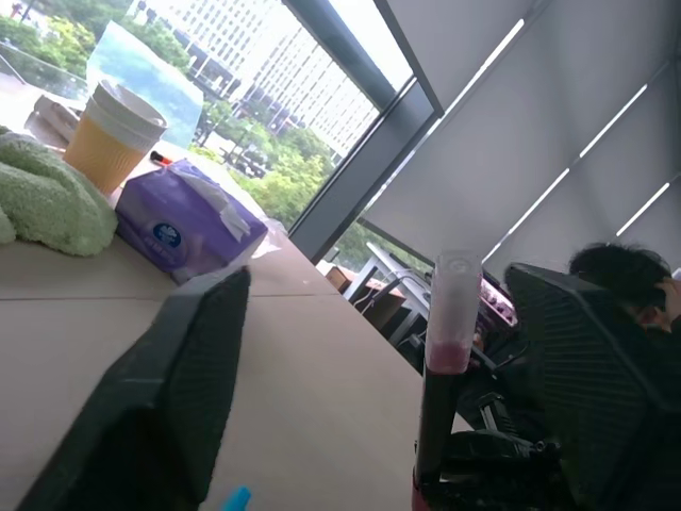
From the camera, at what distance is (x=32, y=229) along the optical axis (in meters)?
0.290

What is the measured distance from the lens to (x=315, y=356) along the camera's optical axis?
465mm

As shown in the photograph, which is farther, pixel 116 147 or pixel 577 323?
pixel 116 147

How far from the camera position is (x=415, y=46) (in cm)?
108.6

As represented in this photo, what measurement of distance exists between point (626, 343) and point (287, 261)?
1.985ft

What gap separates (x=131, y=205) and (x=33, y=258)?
97 mm

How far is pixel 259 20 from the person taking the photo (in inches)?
41.76

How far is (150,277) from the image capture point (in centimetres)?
36.9

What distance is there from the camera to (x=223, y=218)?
0.395 m

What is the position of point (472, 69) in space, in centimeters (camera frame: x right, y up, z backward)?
(39.9, 58.7, -128.0)

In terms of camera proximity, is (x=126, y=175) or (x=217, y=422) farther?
(x=126, y=175)

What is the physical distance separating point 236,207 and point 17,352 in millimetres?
236

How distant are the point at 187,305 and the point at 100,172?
1.261 ft

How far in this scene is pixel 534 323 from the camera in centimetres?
8.9

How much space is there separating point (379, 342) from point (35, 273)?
468 mm

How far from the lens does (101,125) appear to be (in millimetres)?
378

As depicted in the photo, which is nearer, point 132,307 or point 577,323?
point 577,323

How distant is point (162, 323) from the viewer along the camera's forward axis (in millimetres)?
69

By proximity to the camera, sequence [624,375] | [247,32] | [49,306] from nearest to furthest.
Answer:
[624,375], [49,306], [247,32]

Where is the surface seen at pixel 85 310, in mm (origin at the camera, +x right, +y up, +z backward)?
(-174, -33, -285)

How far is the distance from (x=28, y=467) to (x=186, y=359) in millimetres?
182

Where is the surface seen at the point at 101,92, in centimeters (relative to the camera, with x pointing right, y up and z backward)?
(-21.8, 15.4, -37.8)

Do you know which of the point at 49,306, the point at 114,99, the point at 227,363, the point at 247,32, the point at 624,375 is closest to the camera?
the point at 624,375
